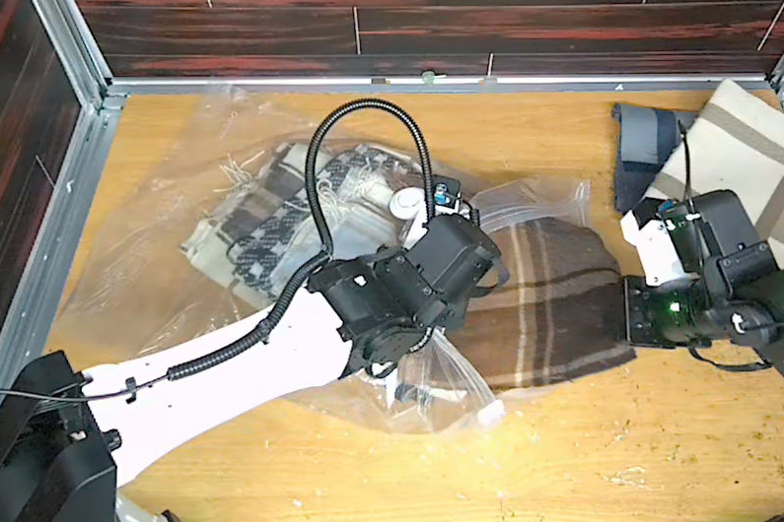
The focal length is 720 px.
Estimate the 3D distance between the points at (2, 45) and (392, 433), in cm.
73.7
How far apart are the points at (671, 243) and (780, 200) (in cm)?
45.2
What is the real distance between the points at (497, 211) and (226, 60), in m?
0.610
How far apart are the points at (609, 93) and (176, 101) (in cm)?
73.5
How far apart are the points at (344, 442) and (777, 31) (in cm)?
93.3
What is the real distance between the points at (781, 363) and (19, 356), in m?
0.901
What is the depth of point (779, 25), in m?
1.167
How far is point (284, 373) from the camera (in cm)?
50.9
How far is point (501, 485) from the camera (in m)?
0.832
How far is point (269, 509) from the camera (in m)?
0.820
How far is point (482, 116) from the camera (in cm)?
119.6
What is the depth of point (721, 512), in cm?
81.6
